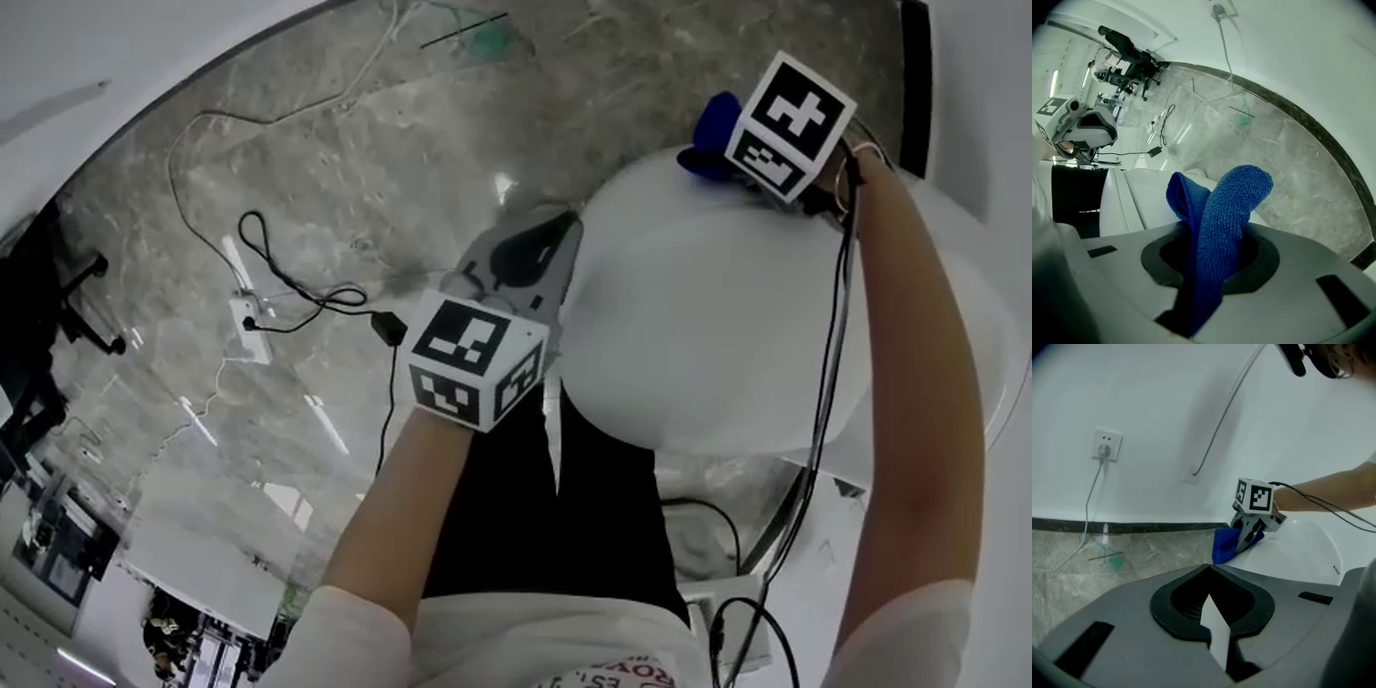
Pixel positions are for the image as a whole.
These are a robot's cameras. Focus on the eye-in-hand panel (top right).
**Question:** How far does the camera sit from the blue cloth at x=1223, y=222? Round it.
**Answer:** 6 cm

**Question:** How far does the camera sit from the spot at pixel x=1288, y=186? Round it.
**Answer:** 32 cm

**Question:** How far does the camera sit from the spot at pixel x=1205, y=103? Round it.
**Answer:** 59 cm

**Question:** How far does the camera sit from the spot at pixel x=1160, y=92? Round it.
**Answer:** 103 cm

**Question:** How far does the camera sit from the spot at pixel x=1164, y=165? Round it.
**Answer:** 84 cm

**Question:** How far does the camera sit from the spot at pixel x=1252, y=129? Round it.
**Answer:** 42 cm

